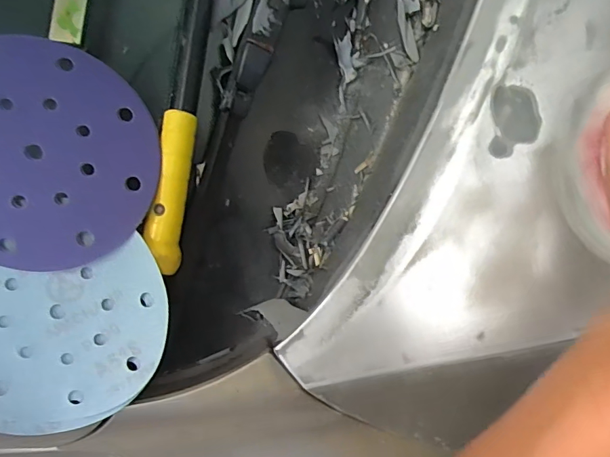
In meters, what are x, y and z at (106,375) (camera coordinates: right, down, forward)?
(-0.134, 0.099, 0.301)

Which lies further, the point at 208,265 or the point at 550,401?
the point at 208,265

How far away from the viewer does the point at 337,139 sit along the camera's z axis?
1.257 feet

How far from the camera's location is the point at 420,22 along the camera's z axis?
1.318ft

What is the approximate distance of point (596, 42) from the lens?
0.315 m

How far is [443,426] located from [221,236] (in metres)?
0.228

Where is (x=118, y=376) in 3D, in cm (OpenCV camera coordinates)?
(-12.5, 10.0, 30.2)

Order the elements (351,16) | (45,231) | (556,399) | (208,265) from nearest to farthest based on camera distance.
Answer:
1. (556,399)
2. (45,231)
3. (208,265)
4. (351,16)

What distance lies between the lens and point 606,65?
31.4cm

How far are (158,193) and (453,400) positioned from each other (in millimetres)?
259

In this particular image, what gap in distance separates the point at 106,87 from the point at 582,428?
0.327 metres

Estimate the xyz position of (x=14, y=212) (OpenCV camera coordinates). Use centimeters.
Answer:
(-17.9, -0.9, 28.0)

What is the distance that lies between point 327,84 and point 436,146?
4.36 inches

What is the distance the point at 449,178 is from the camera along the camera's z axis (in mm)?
319

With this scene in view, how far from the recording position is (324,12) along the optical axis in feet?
1.233

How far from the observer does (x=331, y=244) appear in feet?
1.240

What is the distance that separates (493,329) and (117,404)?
0.260 metres

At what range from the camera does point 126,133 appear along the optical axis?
0.302 metres

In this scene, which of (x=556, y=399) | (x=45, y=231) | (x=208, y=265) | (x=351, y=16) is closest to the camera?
(x=556, y=399)

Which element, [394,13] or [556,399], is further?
[394,13]

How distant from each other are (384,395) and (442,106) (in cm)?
20.9

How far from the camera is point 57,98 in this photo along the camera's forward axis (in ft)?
0.949

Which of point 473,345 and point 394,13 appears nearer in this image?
point 473,345
